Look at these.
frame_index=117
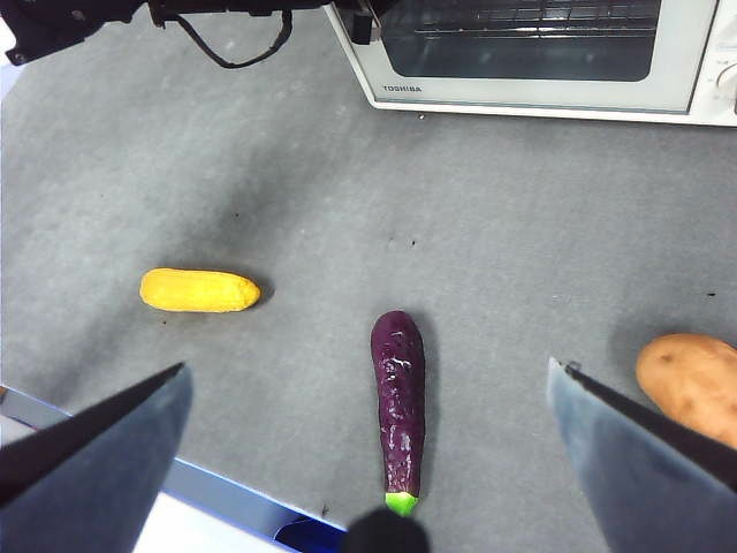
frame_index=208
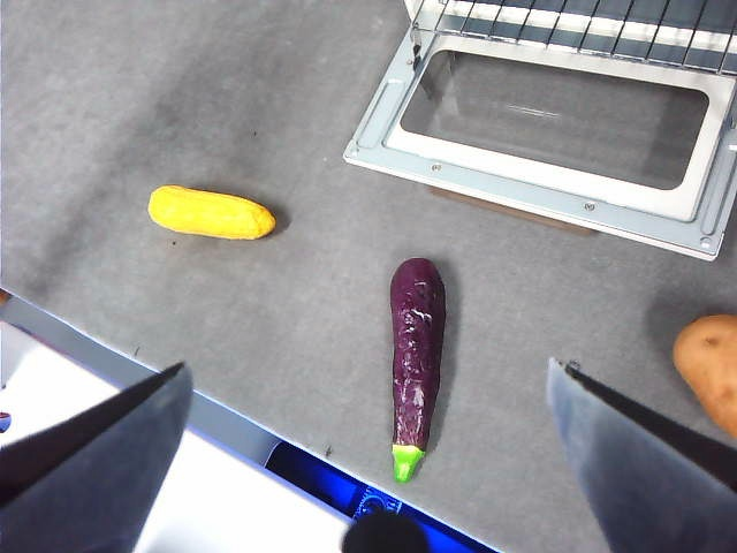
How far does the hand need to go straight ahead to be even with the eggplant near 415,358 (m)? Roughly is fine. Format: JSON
{"answer_m": 0.22}

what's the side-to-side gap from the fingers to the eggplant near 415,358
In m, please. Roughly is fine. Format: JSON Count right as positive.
{"right_m": 0.03}

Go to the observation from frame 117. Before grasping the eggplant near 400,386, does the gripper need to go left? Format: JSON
{"answer": false}

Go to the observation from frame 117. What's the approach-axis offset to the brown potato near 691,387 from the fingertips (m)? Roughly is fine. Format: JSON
{"answer_m": 0.17}

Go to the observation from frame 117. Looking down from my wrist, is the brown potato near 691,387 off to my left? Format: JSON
{"answer": false}

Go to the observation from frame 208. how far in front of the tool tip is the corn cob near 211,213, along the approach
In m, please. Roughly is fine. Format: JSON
{"answer_m": 0.35}

